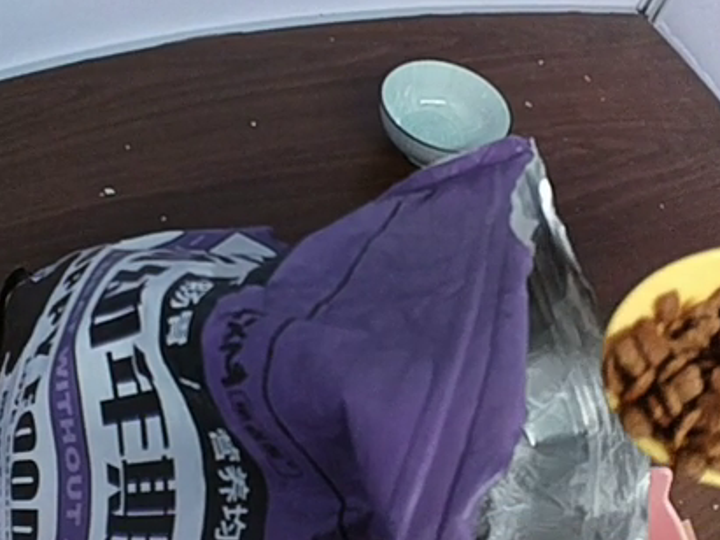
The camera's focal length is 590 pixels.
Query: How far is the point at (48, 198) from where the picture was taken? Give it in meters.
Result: 0.429m
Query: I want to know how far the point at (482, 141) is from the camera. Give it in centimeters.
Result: 48.3cm
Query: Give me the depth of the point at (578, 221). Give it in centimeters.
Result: 50.5cm
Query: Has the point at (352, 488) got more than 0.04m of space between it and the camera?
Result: Yes
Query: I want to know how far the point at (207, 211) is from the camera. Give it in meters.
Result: 0.446m
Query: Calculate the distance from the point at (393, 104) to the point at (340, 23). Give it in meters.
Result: 0.185m
